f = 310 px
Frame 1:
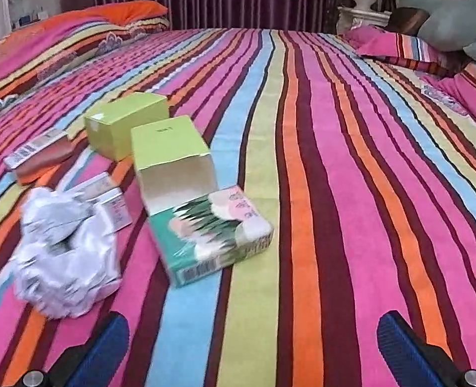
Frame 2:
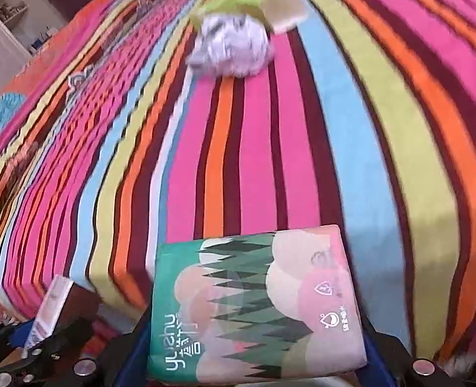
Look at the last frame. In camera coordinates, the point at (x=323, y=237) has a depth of 10.4 centimetres.
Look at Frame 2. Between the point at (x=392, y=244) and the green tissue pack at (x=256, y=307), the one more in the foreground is the green tissue pack at (x=256, y=307).
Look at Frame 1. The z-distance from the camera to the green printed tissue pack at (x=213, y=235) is 18.7 centimetres.
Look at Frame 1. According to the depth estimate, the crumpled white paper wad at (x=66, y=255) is 14.3 centimetres from the camera.
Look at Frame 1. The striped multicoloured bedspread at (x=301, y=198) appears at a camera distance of 25.4 centimetres.
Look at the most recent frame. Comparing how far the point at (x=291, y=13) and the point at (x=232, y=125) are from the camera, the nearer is the point at (x=232, y=125).
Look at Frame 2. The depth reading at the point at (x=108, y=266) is 25.0 centimetres.
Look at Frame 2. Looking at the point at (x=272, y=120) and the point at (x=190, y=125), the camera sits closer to the point at (x=272, y=120).
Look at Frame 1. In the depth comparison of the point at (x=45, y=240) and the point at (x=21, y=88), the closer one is the point at (x=45, y=240).
